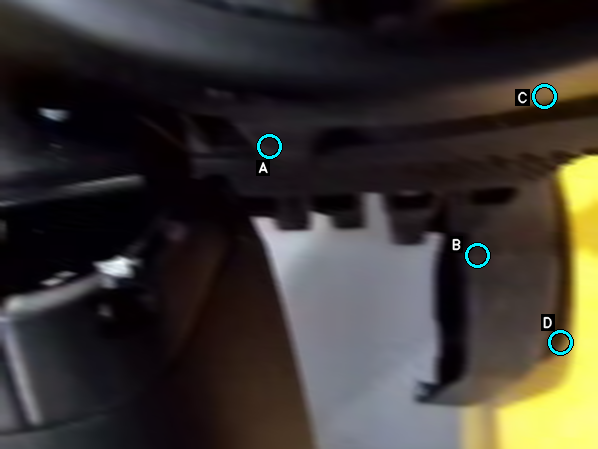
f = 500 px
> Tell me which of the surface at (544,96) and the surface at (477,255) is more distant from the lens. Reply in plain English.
The surface at (477,255), by depth.
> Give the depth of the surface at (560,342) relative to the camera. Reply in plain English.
About 17.5 cm.
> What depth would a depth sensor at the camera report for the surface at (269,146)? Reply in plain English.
Maybe 7.3 cm.
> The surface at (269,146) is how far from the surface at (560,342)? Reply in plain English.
Straight line: 15.1 cm.
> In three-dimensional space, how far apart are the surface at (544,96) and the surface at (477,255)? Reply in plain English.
Roughly 12.5 cm.
